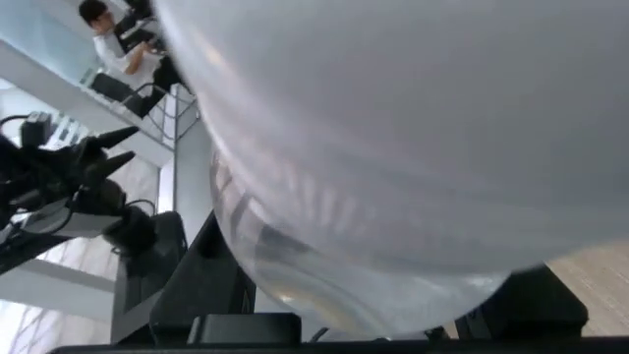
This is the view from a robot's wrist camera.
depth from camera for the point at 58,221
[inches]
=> 18.9 in
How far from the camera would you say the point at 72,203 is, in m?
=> 0.493 m
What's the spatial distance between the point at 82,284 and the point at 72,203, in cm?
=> 117.3 cm
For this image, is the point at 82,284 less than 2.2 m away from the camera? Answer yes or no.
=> yes
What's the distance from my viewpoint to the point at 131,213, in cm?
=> 57.2 cm
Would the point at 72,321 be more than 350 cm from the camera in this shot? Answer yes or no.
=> no
